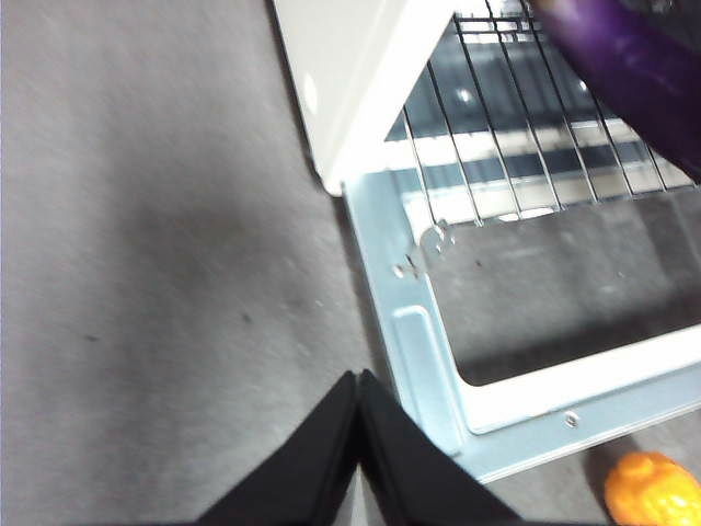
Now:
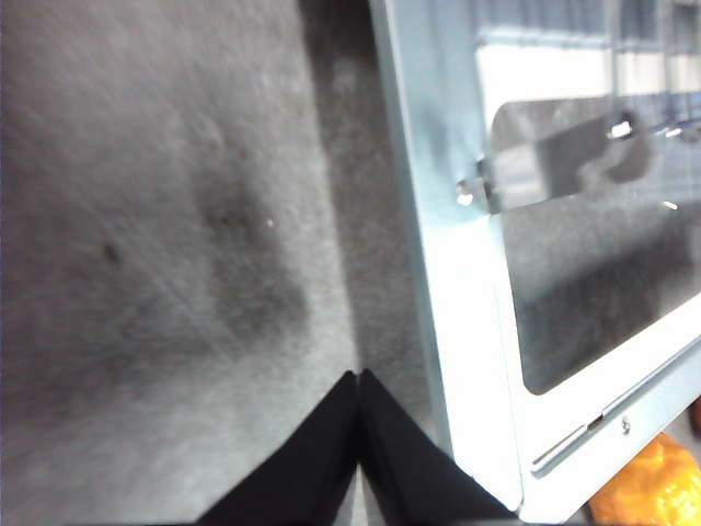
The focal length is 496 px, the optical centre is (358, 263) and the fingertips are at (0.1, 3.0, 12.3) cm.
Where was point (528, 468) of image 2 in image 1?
[469, 431]
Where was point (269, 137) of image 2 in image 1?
[319, 263]
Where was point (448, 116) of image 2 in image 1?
[384, 238]
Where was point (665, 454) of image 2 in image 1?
[653, 466]
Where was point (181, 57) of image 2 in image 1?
[274, 233]
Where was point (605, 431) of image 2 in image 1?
[550, 421]
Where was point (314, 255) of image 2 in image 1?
[345, 319]
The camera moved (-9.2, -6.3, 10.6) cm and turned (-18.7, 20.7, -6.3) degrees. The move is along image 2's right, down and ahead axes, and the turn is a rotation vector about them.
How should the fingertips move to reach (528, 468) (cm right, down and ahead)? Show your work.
Same point in image 1: (469, 431)
Lens distortion: small
Without the rotation = (469, 431) rotated by (18.7, -20.7, 6.3) degrees = (276, 262)
Shift in x = 276 - 528 = -252 px
Pixels from centre = 276 - 358 = -82 px
Depth = (focal length · move right - pixels from centre · move ahead) / shift = (496 · (-9.2) - (-82) · 10.6) / (-252) = (-4563.2 - (-869.2)) / (-252) = -3694 / (-252) = 14.7 cm
Right of the camera = (x - centre x) · depth / focal length = (528 - 358) · 14.7 / 496 = 5.0 cm
Down from the camera = (y - centre y) · depth / focal length = (468 - 263) · 14.7 / 496 = 6.1 cm
From the fingertips = (right, down, depth) - fingertips = (5.0, 6.1, 14.7) - (0.1, 3.0, 12.3) = (4.9, 3.1, 2.4) cm
Between the fingers? no
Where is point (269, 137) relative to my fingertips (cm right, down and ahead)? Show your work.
Same point in image 1: (319, 263)
Lens distortion: small
Without the rotation = (319, 263) rotated by (18.7, -20.7, 6.3) degrees = (125, 68)
Shift in x = 125 - 269 = -144 px
Pixels from centre = 125 - 358 = -233 px
Depth = (focal length · move right - pixels from centre · move ahead) / shift = (496 · (-9.2) - (-233) · 10.6) / (-144) = (-4563.2 - (-2469.8)) / (-144) = -2093.4 / (-144) = 14.5 cm
Right of the camera = (x - centre x) · depth / focal length = (269 - 358) · 14.5 / 496 = -2.6 cm
Down from the camera = (y - centre y) · depth / focal length = (137 - 263) · 14.5 / 496 = -3.7 cm
From the fingertips = (right, down, depth) - fingertips = (-2.6, -3.7, 14.5) - (0.1, 3.0, 12.3) = (-2.7, -6.7, 2.2) cm
Between the fingers? no
